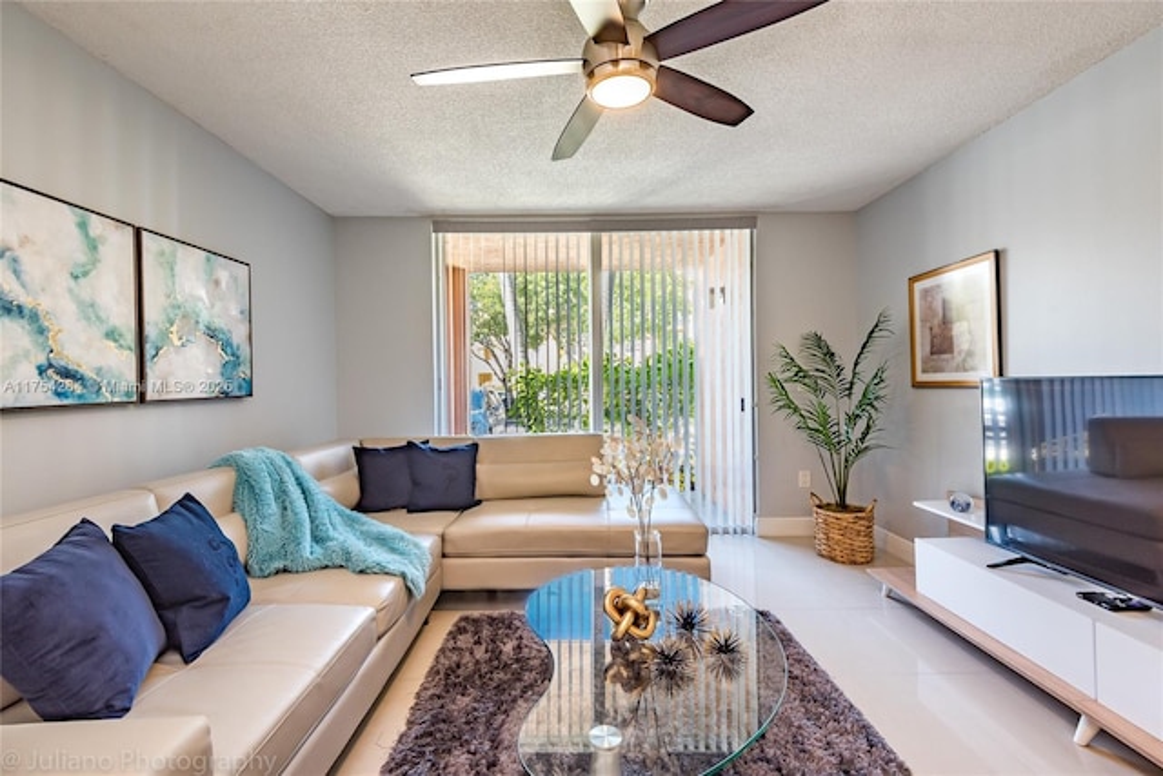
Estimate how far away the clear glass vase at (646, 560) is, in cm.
208.8
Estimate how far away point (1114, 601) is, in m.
1.684
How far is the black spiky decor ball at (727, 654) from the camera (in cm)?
155.5
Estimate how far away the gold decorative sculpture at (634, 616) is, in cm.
159.7
